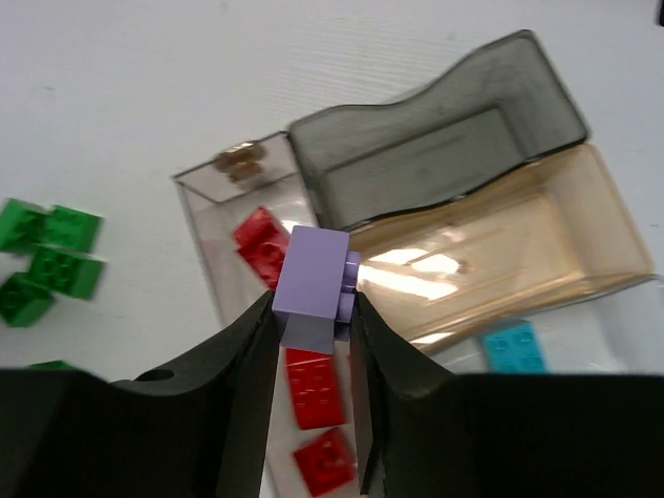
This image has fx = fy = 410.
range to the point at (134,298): 0.326 metres
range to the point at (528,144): 0.291 metres
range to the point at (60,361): 0.324 metres
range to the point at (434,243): 0.297 metres
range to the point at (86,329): 0.328 metres
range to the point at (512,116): 0.297 metres
